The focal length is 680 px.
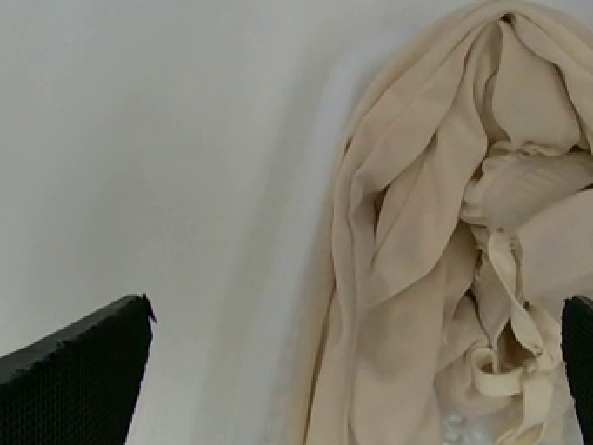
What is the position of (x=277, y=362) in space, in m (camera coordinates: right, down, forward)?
(-0.007, 0.057, 0.283)

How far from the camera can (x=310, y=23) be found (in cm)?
42.0

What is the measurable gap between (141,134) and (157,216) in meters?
0.049

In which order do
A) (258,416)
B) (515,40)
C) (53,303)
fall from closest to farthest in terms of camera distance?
1. (515,40)
2. (258,416)
3. (53,303)

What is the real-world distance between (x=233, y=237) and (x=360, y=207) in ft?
0.363

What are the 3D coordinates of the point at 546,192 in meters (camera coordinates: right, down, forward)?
(0.103, -0.013, 0.272)

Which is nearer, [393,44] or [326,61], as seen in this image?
[393,44]

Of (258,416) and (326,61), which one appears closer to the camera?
(258,416)

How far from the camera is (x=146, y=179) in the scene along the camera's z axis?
40.0cm

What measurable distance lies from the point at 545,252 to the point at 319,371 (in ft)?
0.371

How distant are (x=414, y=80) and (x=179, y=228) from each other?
17.1 centimetres

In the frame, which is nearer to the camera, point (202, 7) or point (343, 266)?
point (343, 266)

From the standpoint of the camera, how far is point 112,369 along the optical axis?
0.430 feet

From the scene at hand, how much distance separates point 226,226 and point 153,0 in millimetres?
146

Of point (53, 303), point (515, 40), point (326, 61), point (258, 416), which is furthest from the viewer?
point (326, 61)

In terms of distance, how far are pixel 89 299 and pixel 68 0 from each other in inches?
7.02

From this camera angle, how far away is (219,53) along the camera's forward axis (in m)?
0.415

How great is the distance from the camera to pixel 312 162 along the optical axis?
298mm

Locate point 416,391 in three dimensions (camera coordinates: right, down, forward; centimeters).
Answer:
(5.6, 7.9, 31.4)

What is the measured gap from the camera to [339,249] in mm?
297

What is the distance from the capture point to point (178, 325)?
38.6 centimetres

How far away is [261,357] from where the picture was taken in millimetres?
284

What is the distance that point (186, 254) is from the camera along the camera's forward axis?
39.3cm
